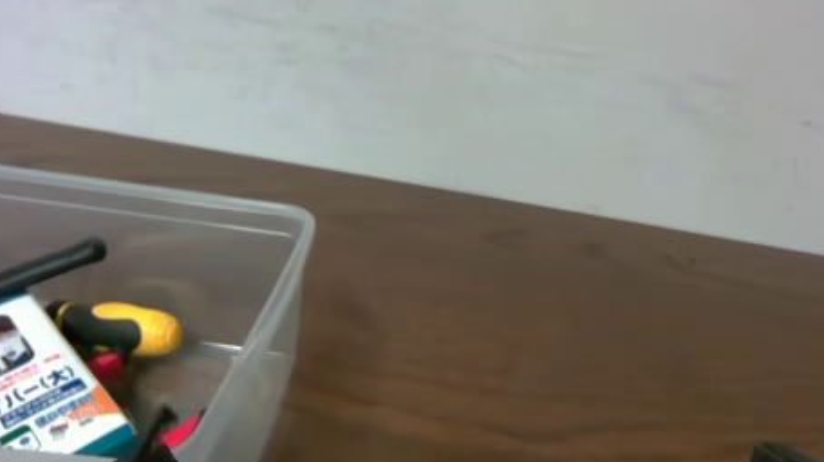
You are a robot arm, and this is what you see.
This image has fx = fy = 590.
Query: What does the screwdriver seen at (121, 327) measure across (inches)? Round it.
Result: roughly 1 in
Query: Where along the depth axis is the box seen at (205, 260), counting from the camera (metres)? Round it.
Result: roughly 0.34 m
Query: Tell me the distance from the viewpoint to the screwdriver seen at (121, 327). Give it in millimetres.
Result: roughly 303 mm
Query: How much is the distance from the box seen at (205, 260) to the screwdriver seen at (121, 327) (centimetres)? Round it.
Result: roughly 6 cm
